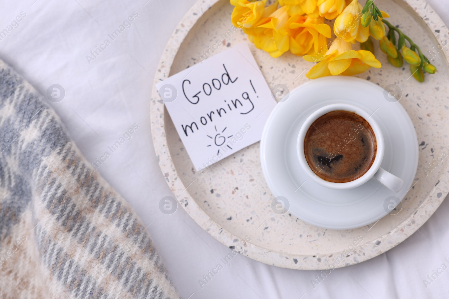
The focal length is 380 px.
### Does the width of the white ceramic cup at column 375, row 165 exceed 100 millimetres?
No.

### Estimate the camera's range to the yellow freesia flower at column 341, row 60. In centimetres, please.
31.1 centimetres.

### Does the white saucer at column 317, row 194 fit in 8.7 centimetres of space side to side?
No.

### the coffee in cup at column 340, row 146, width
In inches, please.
2.4 inches.

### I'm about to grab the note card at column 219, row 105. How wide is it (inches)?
3.9 inches.

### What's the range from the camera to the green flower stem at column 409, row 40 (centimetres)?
33.9 centimetres.

